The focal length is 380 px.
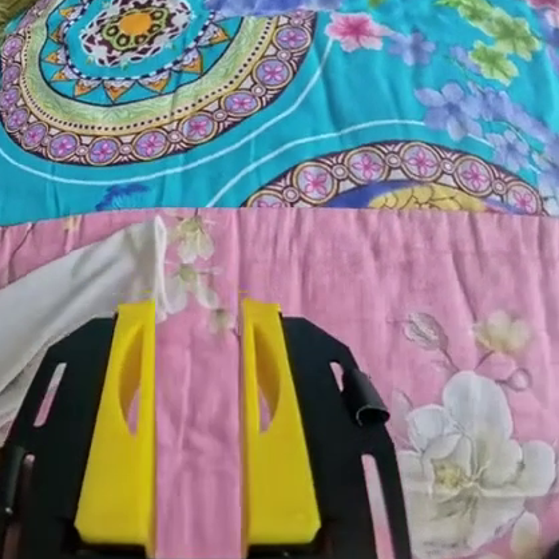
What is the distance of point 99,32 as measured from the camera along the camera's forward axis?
0.275m

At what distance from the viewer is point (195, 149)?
25.1 cm

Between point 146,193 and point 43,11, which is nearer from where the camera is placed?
point 146,193

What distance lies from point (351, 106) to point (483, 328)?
170 millimetres

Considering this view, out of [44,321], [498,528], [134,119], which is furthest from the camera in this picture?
[134,119]

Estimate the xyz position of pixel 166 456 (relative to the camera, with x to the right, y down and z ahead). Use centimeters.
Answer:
(-6.5, 10.7, 20.4)

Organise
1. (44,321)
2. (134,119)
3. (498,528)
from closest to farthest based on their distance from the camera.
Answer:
(498,528)
(44,321)
(134,119)

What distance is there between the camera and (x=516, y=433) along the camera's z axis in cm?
19.7

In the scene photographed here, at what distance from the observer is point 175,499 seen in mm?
197

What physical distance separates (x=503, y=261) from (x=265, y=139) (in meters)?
0.175

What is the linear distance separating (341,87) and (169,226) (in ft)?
0.526

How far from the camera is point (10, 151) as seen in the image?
0.256 metres

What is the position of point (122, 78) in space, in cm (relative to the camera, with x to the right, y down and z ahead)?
(-12.0, -16.8, 26.6)

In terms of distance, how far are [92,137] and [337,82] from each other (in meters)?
0.189

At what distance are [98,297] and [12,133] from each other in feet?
0.604

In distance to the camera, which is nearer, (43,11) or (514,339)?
(514,339)

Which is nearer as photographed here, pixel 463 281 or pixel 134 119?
pixel 463 281

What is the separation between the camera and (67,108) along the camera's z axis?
0.851ft

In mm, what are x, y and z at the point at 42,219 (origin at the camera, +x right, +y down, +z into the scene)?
(-173, -48, 240)

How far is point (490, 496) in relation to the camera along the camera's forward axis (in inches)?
7.47

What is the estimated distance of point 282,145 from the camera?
250 mm

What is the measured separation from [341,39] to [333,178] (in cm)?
12.4

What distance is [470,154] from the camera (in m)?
0.243
